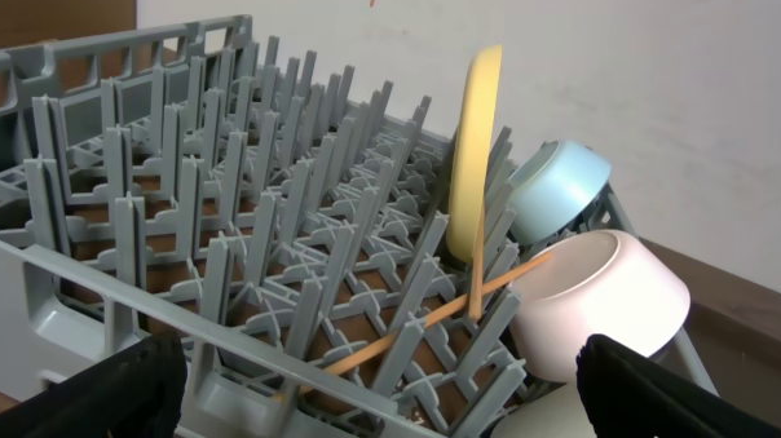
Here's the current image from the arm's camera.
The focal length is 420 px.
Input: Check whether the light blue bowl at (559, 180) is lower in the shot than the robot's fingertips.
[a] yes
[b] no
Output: [b] no
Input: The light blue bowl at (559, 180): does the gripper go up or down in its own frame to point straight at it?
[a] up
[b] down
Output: [b] down
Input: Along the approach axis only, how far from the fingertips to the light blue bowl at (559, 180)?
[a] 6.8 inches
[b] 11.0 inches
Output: [b] 11.0 inches
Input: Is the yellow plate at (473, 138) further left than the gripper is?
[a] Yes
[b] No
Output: [b] No
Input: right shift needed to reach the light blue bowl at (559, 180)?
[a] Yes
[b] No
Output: [a] Yes
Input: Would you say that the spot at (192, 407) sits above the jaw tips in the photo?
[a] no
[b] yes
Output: [a] no
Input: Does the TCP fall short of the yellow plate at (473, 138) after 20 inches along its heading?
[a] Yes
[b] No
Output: [b] No
